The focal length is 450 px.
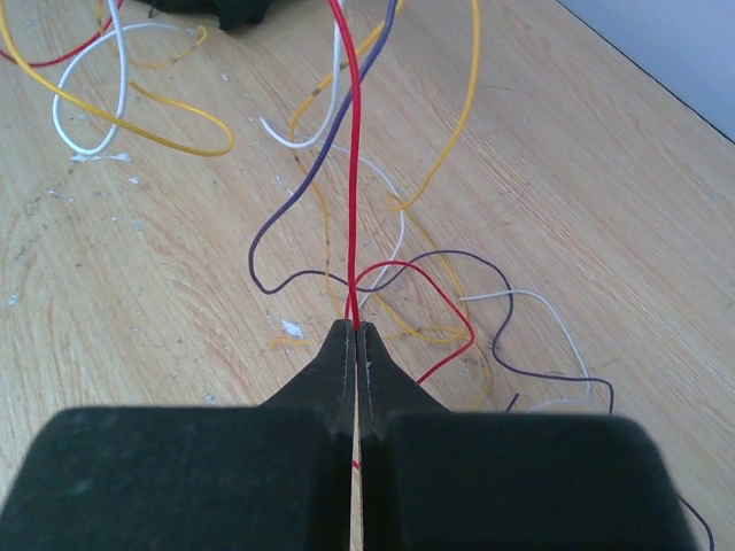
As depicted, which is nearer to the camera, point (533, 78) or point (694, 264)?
point (694, 264)

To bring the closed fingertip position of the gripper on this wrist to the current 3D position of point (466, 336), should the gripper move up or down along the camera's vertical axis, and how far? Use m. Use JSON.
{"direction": "down", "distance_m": 0.021}

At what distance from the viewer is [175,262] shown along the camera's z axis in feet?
0.971

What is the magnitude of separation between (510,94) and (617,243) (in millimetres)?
173

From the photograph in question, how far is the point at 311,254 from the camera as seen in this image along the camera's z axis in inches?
12.36

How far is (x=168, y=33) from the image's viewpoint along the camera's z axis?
397mm

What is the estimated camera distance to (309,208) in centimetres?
33.2

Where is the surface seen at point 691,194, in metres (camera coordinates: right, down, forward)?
(0.285, -0.074, 0.395)

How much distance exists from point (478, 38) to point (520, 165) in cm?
15.8

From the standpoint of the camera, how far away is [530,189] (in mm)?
371

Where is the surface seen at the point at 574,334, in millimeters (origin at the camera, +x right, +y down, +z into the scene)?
(143, 39, 313)

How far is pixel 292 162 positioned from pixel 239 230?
2.87 inches

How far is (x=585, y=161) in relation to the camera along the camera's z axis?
39.5 cm

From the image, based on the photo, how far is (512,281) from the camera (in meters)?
0.327

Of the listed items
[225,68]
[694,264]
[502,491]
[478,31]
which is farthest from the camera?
[478,31]

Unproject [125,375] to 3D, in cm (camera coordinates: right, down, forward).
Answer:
(-14.1, 5.7, 25.9)

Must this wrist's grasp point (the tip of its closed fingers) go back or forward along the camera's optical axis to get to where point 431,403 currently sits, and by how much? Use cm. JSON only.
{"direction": "back", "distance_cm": 6.7}

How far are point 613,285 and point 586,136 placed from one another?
0.155 metres

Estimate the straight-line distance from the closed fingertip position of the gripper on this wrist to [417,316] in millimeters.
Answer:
159

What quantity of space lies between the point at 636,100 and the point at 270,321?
419mm

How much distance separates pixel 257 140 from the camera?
1.164 ft

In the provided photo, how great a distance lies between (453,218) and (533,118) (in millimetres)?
148

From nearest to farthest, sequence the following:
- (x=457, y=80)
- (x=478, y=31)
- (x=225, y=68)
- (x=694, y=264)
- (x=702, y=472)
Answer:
(x=702, y=472) < (x=694, y=264) < (x=225, y=68) < (x=457, y=80) < (x=478, y=31)

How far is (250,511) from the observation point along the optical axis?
35mm

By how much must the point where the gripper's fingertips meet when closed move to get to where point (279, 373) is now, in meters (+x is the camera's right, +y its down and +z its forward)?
(-0.049, 0.040, 0.123)

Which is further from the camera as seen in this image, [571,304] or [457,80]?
[457,80]
